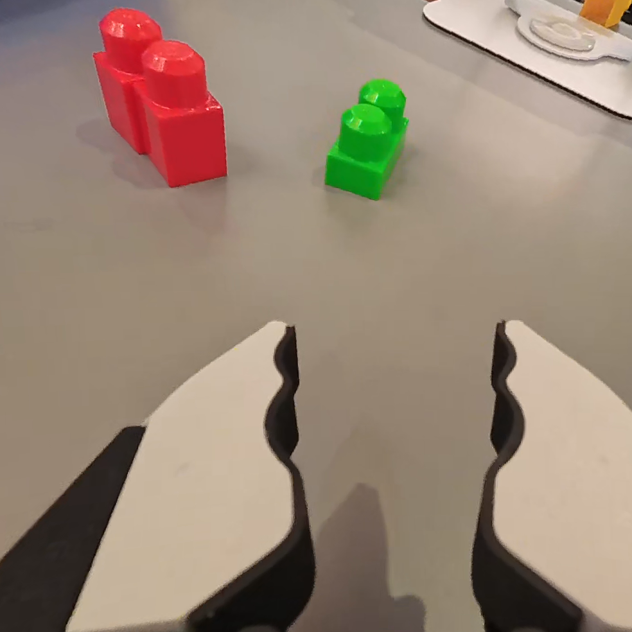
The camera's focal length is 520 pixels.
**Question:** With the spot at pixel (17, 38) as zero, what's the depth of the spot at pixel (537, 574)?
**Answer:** -31.3 centimetres

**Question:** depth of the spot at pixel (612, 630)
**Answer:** 5.2 centimetres

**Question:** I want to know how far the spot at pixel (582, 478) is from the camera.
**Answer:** 7.3 centimetres

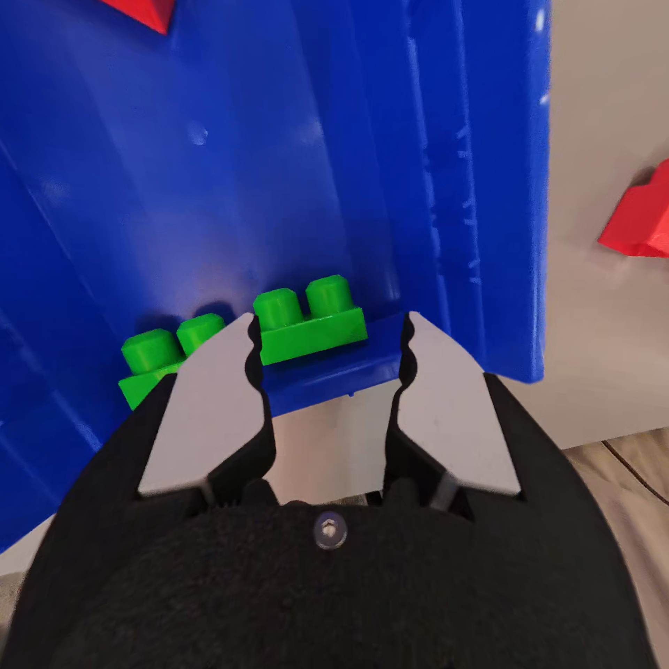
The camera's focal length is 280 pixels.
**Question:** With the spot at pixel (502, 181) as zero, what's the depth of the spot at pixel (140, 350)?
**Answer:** 6.1 centimetres

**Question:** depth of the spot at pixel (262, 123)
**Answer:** 15.1 centimetres

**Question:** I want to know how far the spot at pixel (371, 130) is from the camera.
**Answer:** 15.7 centimetres

